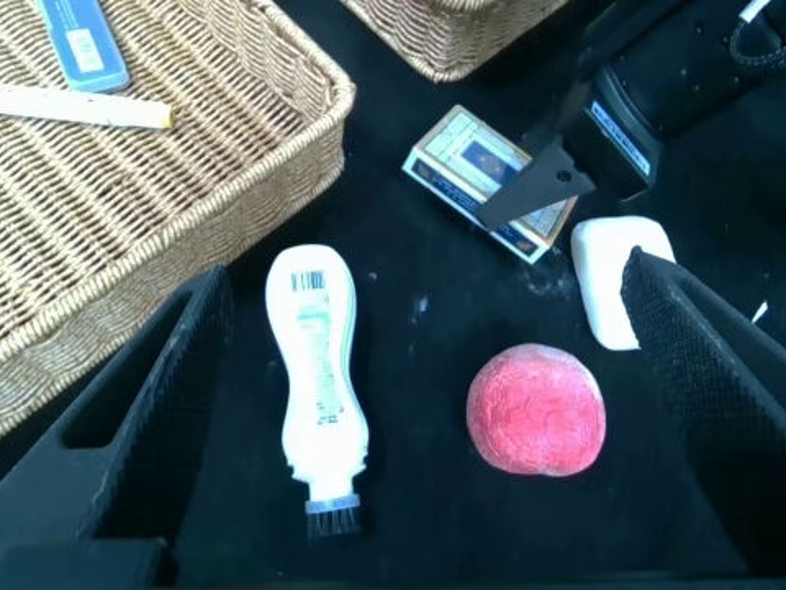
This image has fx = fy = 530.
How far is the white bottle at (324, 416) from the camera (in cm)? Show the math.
Actual span ≈ 14.7 cm
Edges: (304, 245), (338, 534)
Apparent span = √((338 - 304)² + (534 - 245)²) = 291 px
Depth = focal length × actual span / apparent span = 530 × 14.7 / 291 = 26.8 cm
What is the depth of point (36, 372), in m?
0.249
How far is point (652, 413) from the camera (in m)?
0.319
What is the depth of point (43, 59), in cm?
33.8
